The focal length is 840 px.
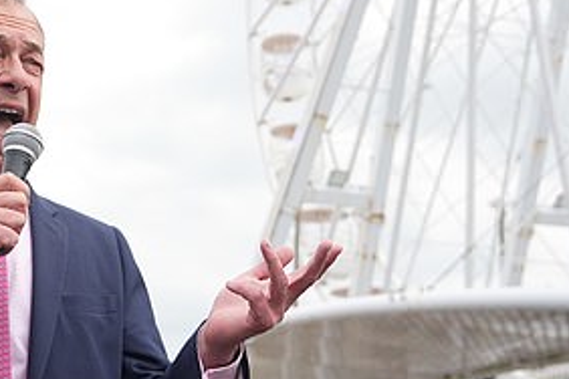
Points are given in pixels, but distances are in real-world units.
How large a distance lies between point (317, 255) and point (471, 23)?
50.5ft

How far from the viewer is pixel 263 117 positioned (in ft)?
61.8

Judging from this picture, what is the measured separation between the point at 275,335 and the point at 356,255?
4074mm

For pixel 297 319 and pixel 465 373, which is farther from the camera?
pixel 465 373

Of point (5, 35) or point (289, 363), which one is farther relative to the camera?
point (289, 363)

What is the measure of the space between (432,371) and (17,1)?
17599 mm

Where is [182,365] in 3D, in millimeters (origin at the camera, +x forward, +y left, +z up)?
(1485, 180, -307)

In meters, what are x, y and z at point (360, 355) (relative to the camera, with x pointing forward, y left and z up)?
(16.24, -1.34, -3.06)

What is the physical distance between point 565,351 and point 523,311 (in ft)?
13.5

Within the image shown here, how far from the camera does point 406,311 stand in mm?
12125

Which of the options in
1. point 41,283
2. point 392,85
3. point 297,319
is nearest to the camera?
point 41,283

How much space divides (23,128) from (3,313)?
326 millimetres

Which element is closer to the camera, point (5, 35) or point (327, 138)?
point (5, 35)

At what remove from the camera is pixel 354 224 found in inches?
737

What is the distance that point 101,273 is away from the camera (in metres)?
1.65

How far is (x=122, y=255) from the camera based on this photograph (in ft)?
5.86

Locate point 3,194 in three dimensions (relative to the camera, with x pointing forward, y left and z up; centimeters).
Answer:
(120, 41, -1)

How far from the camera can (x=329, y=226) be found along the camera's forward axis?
17.9 metres

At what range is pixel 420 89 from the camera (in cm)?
1660

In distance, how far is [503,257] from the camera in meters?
19.7

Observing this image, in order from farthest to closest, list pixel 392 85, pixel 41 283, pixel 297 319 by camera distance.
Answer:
pixel 392 85, pixel 297 319, pixel 41 283

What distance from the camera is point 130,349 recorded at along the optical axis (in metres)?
1.66

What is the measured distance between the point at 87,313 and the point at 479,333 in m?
12.7
